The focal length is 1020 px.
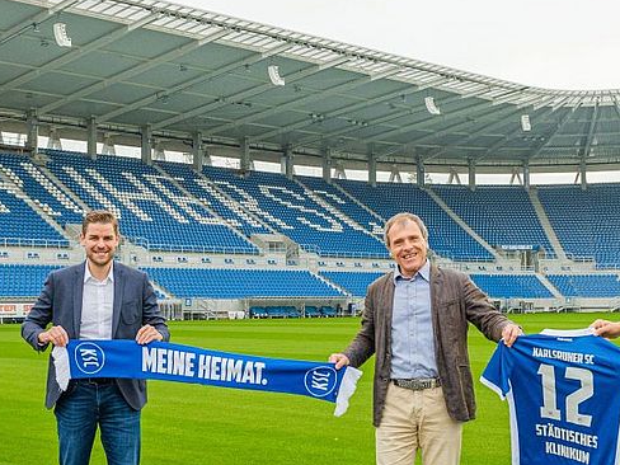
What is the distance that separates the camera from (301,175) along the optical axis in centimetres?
7263

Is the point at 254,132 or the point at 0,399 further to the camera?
the point at 254,132

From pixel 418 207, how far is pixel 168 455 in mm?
64254

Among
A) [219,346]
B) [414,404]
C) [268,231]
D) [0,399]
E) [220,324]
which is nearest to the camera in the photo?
[414,404]

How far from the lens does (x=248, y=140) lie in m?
67.8

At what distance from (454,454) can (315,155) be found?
68490 millimetres

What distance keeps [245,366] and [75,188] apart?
5178 cm

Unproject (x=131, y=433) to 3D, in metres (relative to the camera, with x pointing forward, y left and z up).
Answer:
(5.53, 0.98, -1.11)

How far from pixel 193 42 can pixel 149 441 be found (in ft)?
112

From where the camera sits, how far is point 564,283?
70.1 meters

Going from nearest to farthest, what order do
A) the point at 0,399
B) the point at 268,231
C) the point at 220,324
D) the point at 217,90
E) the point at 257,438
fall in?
the point at 257,438
the point at 0,399
the point at 220,324
the point at 217,90
the point at 268,231

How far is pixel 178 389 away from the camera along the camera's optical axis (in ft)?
54.2

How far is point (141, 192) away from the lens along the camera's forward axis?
58.9 meters

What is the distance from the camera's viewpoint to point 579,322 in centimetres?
4720

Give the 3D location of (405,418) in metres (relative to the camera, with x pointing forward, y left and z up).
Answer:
(5.32, -0.48, -0.95)

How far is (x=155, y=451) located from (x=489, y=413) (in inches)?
217

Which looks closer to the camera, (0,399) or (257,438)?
(257,438)

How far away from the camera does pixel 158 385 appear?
56.5 feet

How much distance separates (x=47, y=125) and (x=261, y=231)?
560 inches

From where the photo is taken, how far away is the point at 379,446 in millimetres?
5449

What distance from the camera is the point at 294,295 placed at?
187 feet

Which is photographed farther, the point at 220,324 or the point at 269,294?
the point at 269,294

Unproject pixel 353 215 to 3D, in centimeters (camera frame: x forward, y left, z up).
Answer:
(6900, -280, 112)
